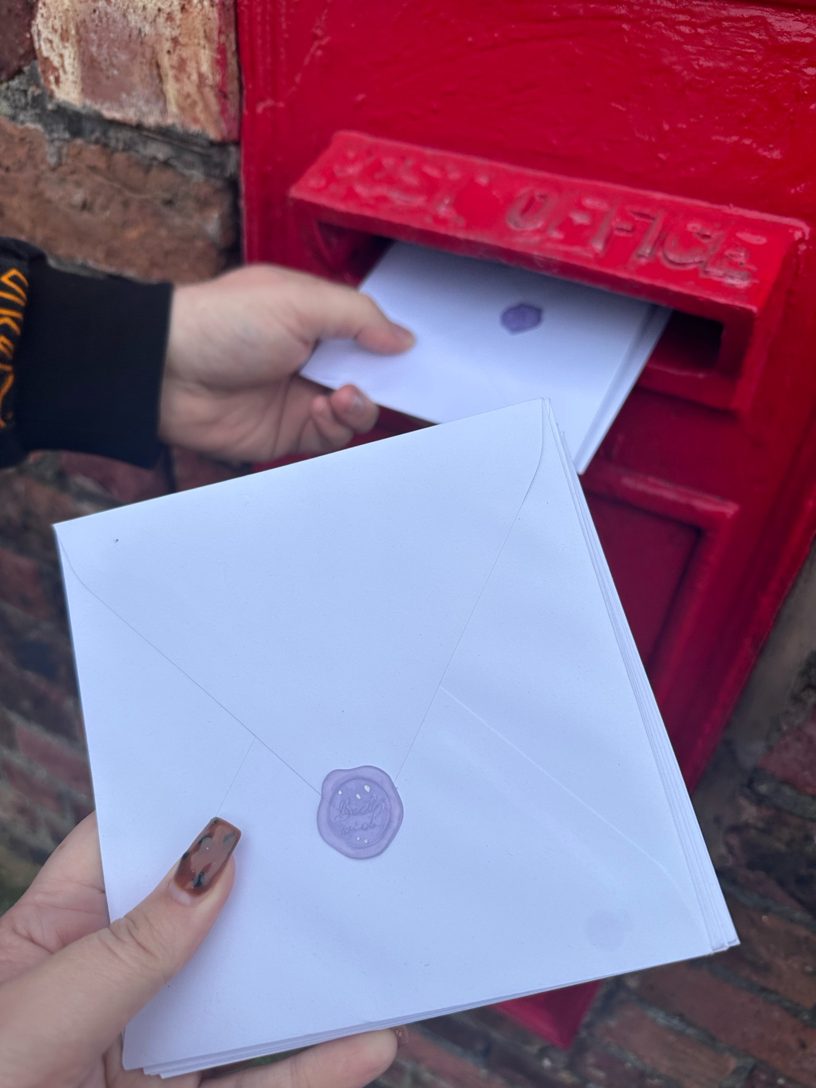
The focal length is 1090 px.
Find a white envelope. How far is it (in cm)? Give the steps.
Pixel: (410, 688)
Edge pixels: (160, 498), (595, 977)
Size in pixels = √((595 − 160)² + (977 − 498)²) = 647 px
Physical size ≈ 17.6 cm
Distance from the camera = focal length × physical size ÷ size in pixels = 1090 × 17.6 ÷ 647 = 29.7 cm
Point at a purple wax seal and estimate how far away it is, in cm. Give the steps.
Pixel: (359, 811)
Edge pixels: (358, 767), (360, 858)
Size in pixels = √((360 − 358)² + (858 − 767)²) = 91 px
Physical size ≈ 2.5 cm
Distance from the camera = focal length × physical size ÷ size in pixels = 1090 × 2.5 ÷ 91 = 29.9 cm
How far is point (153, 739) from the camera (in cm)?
30.7
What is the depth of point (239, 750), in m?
0.30
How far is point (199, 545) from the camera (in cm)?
30.5
